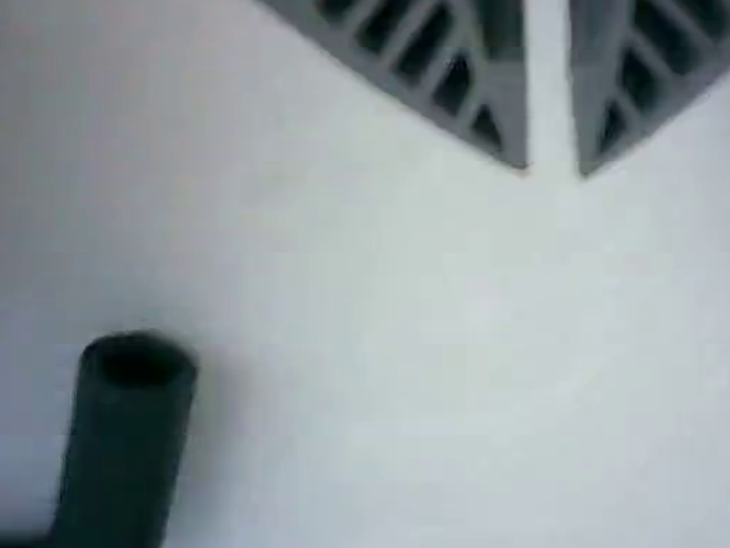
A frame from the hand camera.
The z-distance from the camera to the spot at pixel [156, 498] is 7 inches.
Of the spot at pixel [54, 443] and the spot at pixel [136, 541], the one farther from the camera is the spot at pixel [54, 443].
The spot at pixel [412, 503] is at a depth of 8 inches.
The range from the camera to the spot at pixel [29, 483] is 8 inches.
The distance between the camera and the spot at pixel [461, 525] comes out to 7 inches.
